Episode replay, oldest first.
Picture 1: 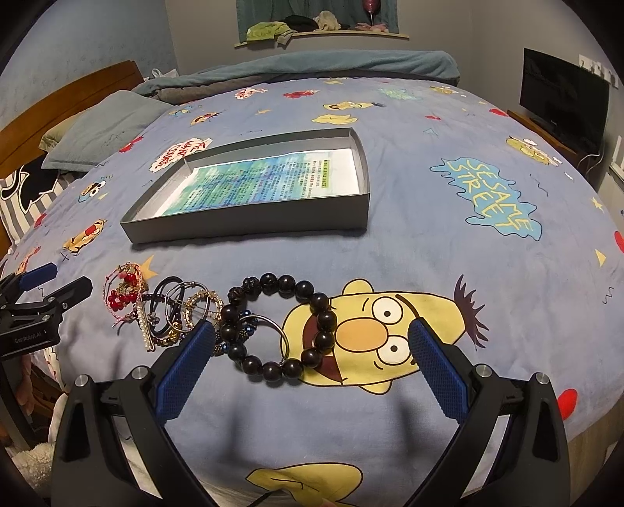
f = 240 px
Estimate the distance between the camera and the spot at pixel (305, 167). 312 millimeters
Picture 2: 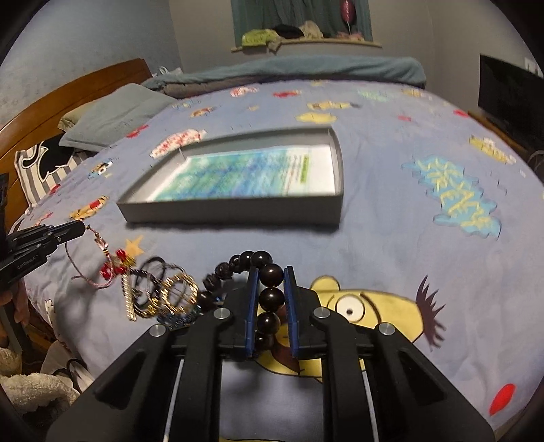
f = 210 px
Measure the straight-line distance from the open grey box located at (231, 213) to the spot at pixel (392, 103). 649 millimeters
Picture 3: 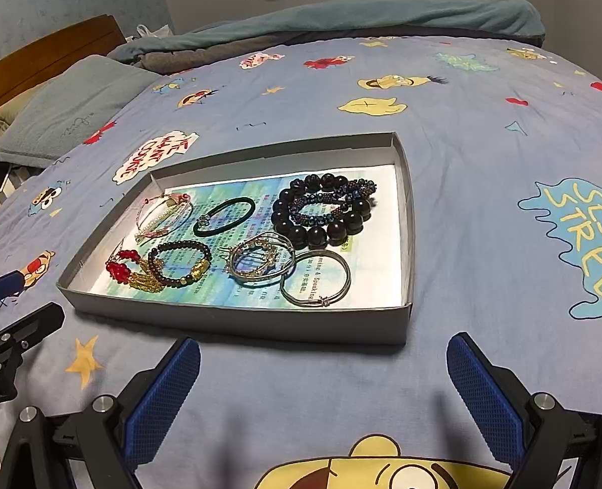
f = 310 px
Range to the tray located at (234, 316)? 159 millimeters
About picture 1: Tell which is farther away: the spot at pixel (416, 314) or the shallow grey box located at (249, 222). the shallow grey box located at (249, 222)
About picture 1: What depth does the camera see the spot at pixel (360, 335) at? 163 millimeters
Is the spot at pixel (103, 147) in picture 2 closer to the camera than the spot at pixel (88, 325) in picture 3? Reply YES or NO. NO
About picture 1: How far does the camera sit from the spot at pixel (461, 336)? 143 millimeters
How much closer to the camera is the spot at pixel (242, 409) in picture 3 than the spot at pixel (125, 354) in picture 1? 23 millimeters
